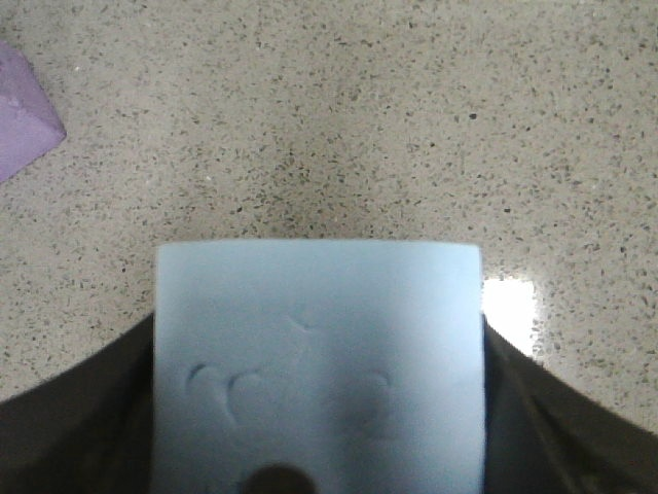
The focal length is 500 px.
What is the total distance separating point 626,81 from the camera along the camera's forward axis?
9.11 inches

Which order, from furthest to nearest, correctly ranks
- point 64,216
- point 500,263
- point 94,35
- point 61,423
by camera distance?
point 94,35
point 64,216
point 500,263
point 61,423

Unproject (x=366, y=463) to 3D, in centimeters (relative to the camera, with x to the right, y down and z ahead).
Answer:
(0.6, 3.8, 8.0)

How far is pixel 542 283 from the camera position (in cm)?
21.7

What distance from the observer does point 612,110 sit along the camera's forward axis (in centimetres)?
22.9

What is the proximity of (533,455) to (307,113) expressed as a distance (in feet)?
0.651

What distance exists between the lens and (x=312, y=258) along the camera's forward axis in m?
0.083

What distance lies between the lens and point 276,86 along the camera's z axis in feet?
0.836

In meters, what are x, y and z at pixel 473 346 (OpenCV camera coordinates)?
(0.025, 0.021, 0.088)

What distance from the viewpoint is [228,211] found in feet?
0.799

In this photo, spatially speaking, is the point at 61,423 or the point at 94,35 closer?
the point at 61,423

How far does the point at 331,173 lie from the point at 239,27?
95 mm

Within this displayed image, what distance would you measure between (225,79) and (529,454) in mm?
228

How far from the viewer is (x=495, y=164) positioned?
231 mm

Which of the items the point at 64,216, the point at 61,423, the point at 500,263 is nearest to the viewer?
the point at 61,423

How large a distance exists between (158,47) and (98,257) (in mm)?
114

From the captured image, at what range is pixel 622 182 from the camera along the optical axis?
222 mm

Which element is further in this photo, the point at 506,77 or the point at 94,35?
the point at 94,35

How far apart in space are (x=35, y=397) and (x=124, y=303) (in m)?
0.178

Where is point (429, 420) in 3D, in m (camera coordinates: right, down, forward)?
(0.016, 0.032, 0.082)

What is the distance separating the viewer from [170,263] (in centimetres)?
8.7

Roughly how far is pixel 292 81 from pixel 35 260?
0.155 meters

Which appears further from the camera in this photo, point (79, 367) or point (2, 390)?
point (2, 390)
